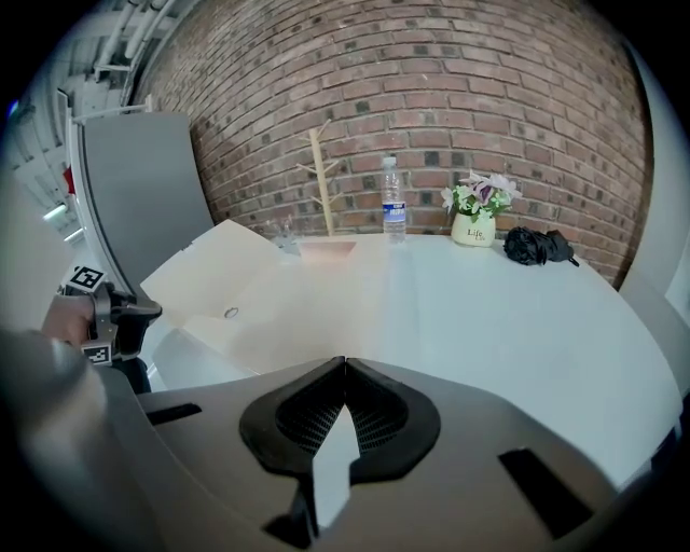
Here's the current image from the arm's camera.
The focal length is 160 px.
<question>How far into the scene is point column 461, row 390, counting from the camera? Use centimetres.</question>
<answer>5.8 cm</answer>
<question>Using depth, how far is point column 259, row 188 from point column 461, row 390? Use centimetres.</question>
<answer>79.7 cm</answer>
<question>what depth is point column 415, row 378 at
Use centimetres.</question>
<answer>7.5 cm</answer>
<question>What's the camera depth reading for point column 259, row 188? Use centimetres.</question>
<answer>58.9 cm</answer>
